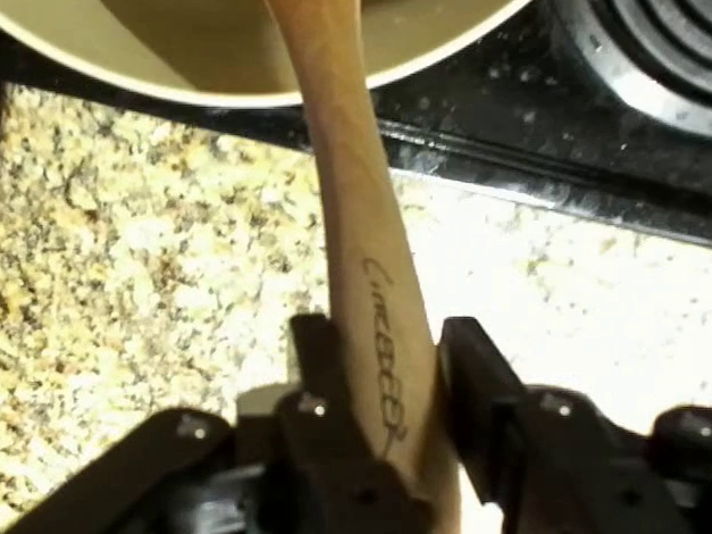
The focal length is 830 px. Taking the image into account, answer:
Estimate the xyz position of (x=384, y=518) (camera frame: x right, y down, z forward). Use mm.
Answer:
(3, 29, 95)

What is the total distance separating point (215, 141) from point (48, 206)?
0.10 meters

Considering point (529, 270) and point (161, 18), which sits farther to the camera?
point (529, 270)

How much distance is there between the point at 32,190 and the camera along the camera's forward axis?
429mm

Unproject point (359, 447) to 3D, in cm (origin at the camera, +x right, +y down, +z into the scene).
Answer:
(0.0, 2.6, 11.8)

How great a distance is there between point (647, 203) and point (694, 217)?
23 millimetres

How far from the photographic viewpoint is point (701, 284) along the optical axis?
0.49 meters

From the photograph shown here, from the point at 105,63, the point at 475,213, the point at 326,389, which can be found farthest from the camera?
the point at 475,213

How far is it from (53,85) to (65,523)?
11.66 inches

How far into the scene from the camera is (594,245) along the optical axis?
0.48 metres

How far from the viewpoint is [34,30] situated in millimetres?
240

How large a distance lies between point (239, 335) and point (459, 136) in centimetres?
17.5

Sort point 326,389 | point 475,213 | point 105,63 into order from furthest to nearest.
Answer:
point 475,213 > point 105,63 > point 326,389

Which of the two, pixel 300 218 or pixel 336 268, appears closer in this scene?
pixel 336 268

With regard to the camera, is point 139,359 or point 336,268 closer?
point 336,268

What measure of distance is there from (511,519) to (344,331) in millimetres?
45

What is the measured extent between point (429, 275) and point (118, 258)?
0.569 feet

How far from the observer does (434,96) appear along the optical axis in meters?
0.38

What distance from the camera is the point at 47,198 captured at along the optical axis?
1.416 ft

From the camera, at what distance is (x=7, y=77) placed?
349mm

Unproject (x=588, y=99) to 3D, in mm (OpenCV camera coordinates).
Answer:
(101, -74, 390)

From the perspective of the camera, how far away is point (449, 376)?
166 millimetres

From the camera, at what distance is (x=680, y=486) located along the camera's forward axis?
12.3 centimetres
